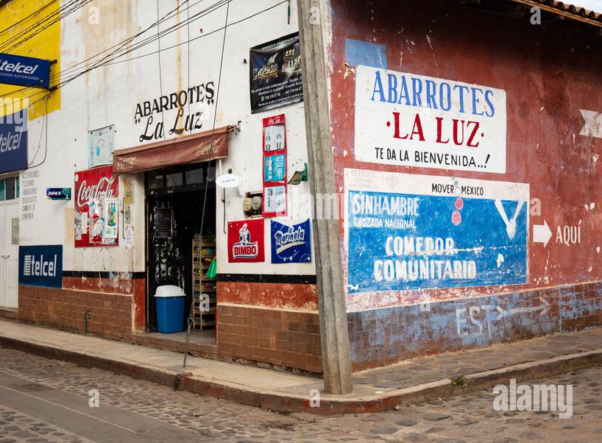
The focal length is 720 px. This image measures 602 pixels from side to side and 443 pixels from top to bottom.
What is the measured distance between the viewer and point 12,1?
17489 mm

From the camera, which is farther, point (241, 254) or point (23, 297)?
point (23, 297)

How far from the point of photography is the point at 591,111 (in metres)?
12.8

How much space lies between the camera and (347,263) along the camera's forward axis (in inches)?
358

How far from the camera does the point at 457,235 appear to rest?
10478mm

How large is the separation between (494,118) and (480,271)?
2373mm

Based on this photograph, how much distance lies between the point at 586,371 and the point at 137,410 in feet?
19.0

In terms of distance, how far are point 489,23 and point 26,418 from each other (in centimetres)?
848

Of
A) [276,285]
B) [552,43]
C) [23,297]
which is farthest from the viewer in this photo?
[23,297]

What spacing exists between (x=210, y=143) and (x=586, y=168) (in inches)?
261

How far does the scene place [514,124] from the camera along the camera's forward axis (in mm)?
11404

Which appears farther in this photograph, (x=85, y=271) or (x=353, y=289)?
(x=85, y=271)

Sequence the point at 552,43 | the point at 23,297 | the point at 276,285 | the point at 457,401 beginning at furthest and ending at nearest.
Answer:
1. the point at 23,297
2. the point at 552,43
3. the point at 276,285
4. the point at 457,401

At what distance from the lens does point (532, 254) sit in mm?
11564

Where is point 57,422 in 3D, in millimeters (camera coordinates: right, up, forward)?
(-2385, -1969, 7098)

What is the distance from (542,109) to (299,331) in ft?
19.0

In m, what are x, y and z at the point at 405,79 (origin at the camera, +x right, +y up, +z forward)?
(1.44, 1.96, 9.99)

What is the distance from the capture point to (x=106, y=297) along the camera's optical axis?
13.3 m

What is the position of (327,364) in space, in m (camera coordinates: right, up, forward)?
(0.30, -1.59, 7.99)

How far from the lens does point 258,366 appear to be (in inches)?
390

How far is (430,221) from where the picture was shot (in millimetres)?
10133

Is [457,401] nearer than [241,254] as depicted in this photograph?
Yes

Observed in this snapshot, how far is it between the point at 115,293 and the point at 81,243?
5.22 feet
